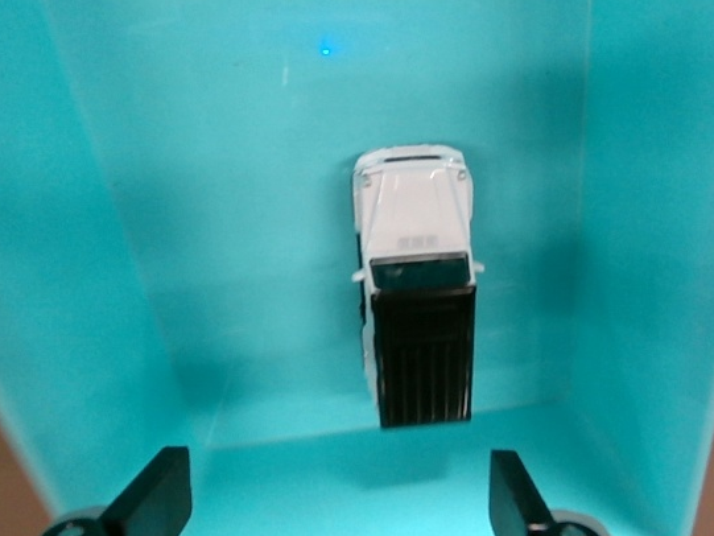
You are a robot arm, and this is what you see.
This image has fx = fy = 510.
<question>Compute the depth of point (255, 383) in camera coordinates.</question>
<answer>The camera is 27.9 centimetres from point (255, 383).</answer>
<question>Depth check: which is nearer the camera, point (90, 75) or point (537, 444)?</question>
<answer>Going with point (90, 75).</answer>
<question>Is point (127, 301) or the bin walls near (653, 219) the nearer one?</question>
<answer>I'd say the bin walls near (653, 219).</answer>
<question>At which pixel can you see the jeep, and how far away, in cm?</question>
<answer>(415, 285), 20.6 centimetres</answer>
